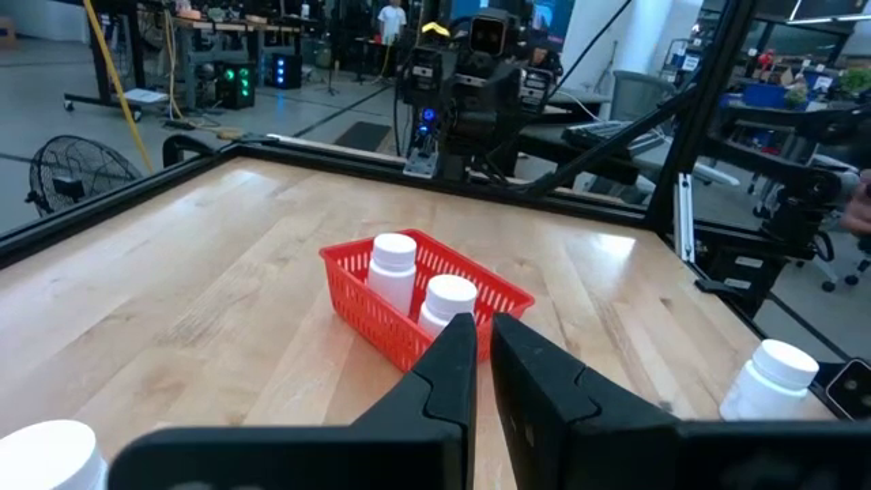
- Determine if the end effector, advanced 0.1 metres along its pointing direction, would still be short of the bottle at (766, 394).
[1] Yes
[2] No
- 1
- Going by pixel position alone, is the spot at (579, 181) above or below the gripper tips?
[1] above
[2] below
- 1
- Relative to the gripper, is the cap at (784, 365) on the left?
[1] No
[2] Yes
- 1
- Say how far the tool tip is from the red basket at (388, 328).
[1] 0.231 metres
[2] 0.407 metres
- 1
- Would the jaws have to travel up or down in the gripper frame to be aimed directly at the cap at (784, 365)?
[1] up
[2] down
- 2
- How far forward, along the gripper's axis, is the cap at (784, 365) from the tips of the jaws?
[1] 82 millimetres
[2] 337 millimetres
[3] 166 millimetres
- 3
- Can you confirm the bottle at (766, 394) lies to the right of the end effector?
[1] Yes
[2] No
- 1
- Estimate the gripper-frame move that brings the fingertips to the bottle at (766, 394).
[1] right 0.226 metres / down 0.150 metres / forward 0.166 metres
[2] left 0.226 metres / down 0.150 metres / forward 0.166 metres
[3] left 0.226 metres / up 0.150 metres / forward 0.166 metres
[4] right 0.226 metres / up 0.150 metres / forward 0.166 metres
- 1
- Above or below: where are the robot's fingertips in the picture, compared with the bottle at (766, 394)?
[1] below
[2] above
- 2
